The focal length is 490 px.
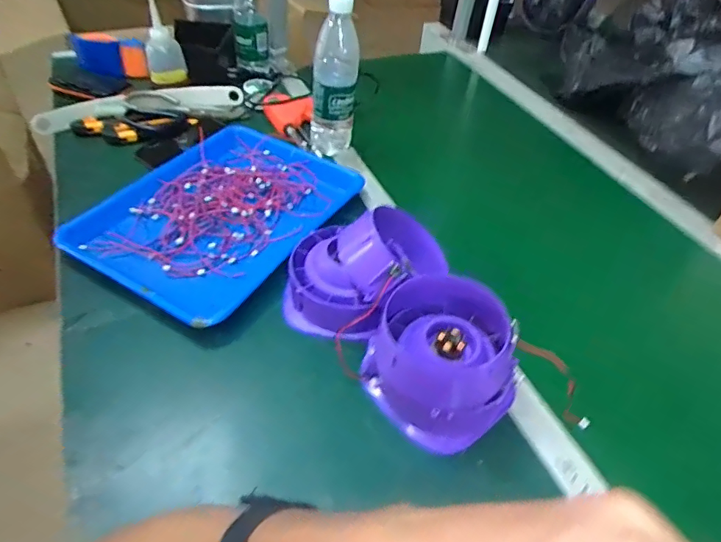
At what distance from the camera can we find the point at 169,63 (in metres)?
0.84

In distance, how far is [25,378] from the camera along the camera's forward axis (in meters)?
1.27

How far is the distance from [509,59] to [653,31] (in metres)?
0.37

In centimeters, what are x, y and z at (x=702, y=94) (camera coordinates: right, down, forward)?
(49.6, -25.6, 71.3)

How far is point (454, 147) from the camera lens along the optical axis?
127.9cm

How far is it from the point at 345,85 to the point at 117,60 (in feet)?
1.70

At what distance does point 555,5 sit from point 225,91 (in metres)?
0.81

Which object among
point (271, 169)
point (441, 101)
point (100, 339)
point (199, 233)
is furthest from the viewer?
point (441, 101)

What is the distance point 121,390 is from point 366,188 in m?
0.40

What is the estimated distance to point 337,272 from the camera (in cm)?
53.6

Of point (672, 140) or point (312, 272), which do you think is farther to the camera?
point (672, 140)

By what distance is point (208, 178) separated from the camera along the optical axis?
2.270 ft

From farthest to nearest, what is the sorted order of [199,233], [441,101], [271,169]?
[441,101] → [271,169] → [199,233]

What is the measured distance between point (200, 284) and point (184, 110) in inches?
16.08

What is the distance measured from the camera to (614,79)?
2.826 feet

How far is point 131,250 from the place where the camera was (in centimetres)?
59.0

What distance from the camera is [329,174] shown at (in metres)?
0.73

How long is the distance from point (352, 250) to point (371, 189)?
0.19 meters

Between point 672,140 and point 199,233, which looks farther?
point 672,140

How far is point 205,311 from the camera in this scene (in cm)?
52.2

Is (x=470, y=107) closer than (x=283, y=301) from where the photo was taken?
No

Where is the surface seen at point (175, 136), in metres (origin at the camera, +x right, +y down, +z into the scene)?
(-0.305, -0.221, 0.810)

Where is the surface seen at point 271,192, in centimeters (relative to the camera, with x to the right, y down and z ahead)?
(-12.2, -10.8, 67.8)
